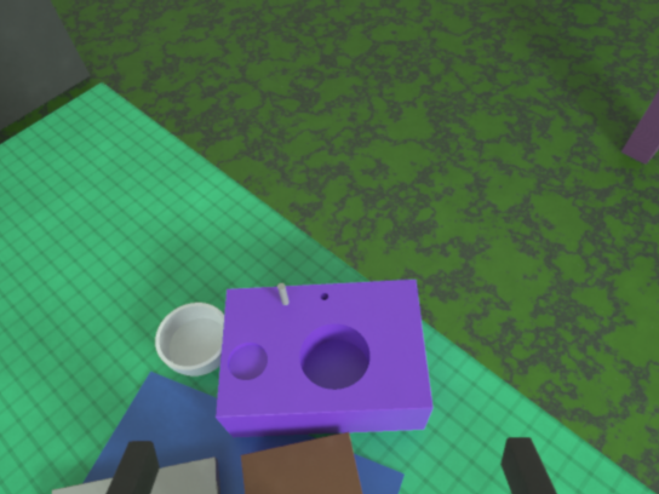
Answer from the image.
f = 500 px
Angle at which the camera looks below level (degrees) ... 55°
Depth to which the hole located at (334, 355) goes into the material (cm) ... 2.8 centimeters
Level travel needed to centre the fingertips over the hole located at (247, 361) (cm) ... 11.9 centimeters
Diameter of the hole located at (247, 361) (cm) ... 2.8 centimeters
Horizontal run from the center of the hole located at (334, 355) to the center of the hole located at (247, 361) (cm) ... 6.1 centimeters
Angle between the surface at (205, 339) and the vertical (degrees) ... 90°
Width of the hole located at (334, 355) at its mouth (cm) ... 4.9 centimeters
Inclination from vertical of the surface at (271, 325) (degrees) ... 90°
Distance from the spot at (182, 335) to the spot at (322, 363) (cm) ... 12.9 centimeters
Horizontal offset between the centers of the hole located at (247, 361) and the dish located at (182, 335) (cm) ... 6.6 centimeters
